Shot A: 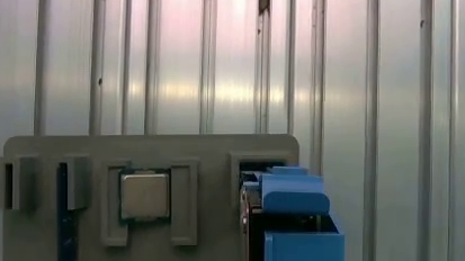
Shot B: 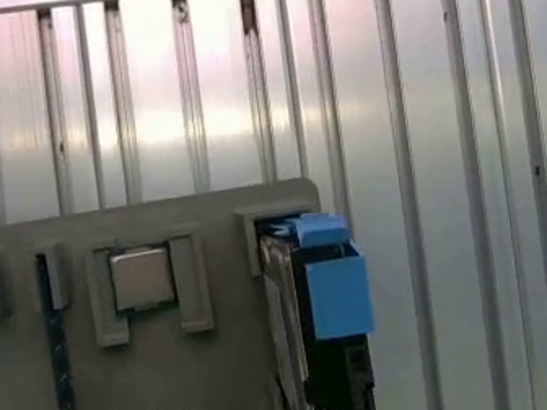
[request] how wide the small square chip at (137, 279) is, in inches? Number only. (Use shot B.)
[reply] 1.3
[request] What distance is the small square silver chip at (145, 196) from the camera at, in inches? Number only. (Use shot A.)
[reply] 11.9
